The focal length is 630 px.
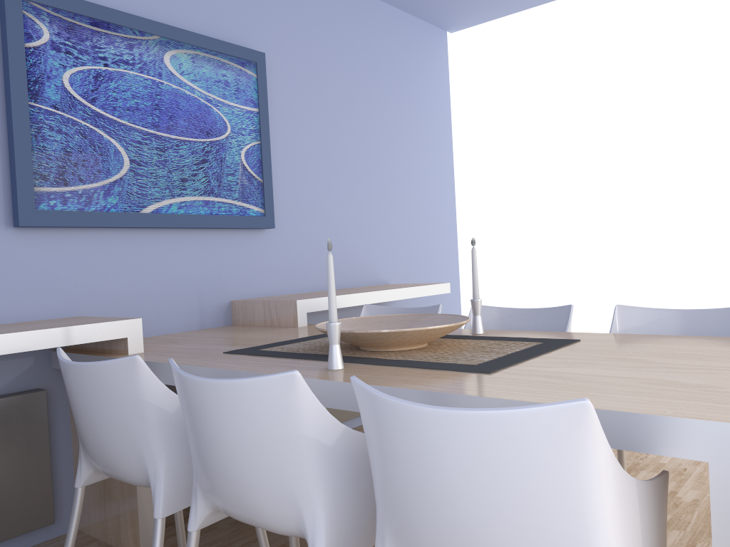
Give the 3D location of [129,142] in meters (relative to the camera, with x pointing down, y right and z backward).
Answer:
(-0.55, -0.99, -2.65)

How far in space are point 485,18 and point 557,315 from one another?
114 inches

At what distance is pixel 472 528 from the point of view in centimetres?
98

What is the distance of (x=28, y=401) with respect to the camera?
2294mm

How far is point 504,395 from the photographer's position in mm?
1251

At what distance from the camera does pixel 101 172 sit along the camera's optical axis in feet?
8.36

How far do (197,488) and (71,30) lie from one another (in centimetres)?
190

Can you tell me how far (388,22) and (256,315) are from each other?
2.32 meters

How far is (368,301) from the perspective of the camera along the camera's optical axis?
3.22 m

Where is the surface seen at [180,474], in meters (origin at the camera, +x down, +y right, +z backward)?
(0.53, -0.49, -1.68)

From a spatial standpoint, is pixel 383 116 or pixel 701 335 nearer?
pixel 701 335

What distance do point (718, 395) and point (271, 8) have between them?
3.00 metres

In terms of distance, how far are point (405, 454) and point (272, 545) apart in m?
1.46

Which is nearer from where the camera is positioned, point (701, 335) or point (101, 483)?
point (701, 335)

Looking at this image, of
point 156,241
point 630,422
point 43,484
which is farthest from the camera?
point 156,241

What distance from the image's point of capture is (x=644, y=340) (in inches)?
73.8

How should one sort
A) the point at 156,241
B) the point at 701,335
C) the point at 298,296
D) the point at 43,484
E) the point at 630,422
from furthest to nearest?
the point at 298,296 > the point at 156,241 > the point at 43,484 > the point at 701,335 > the point at 630,422

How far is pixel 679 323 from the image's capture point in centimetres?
220

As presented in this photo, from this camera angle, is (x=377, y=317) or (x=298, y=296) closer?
(x=377, y=317)

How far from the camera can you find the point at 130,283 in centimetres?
271

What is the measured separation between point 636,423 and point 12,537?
2.18 m

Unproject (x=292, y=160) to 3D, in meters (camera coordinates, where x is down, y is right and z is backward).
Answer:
(-0.62, -0.40, -3.48)

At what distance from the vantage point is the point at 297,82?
11.6ft
